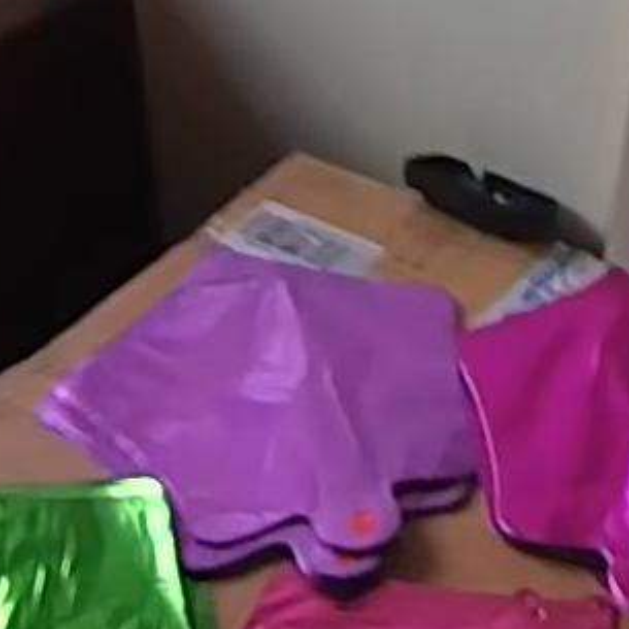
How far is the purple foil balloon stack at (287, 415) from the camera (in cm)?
72.2
